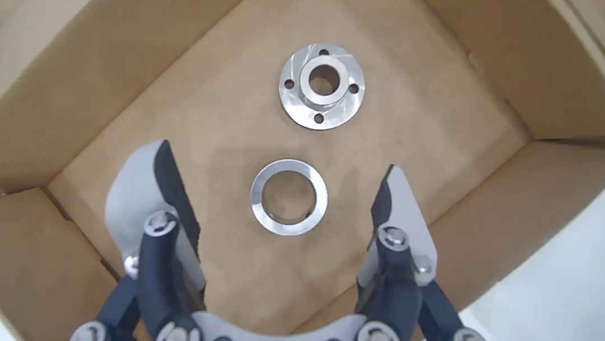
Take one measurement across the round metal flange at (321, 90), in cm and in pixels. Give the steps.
Physical size ≈ 5.6 cm
Edges: (321, 43), (321, 129)
Size in pixels = 129 - 43 = 86 px
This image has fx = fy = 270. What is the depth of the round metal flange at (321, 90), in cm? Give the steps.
Distance from the camera = focal length × physical size / size in pixels = 270 × 5.6 / 86 = 17.6 cm
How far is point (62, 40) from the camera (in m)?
0.13
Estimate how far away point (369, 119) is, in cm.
17.8
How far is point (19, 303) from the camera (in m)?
0.14
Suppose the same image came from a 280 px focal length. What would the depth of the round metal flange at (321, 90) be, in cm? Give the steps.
Distance from the camera = focal length × physical size / size in pixels = 280 × 5.6 / 86 = 18.2 cm
